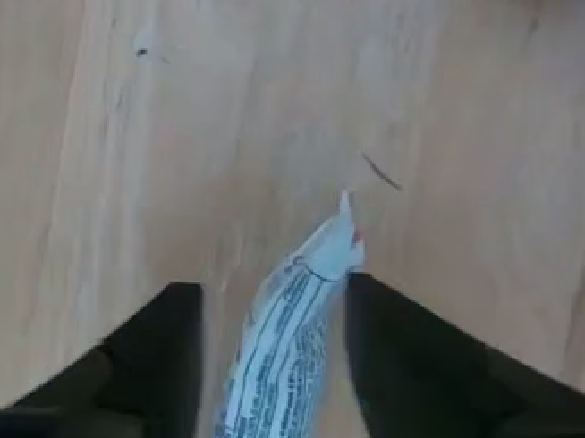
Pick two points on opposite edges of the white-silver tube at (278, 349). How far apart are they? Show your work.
True size ≈ 2.1 cm
Edges: (242, 339), (326, 362)
Size in pixels = √((326 − 242)² + (362 − 339)²) = 87 px
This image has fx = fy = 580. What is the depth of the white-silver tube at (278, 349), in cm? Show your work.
Depth = focal length × true size ÷ size in pixels = 580 × 2.1 ÷ 87 = 14.0 cm
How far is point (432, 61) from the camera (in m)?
0.15
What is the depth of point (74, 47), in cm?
15.1
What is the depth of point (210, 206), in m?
0.15
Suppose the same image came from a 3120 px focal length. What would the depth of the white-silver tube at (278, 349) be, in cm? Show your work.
Depth = focal length × true size ÷ size in pixels = 3120 × 2.1 ÷ 87 = 75.3 cm
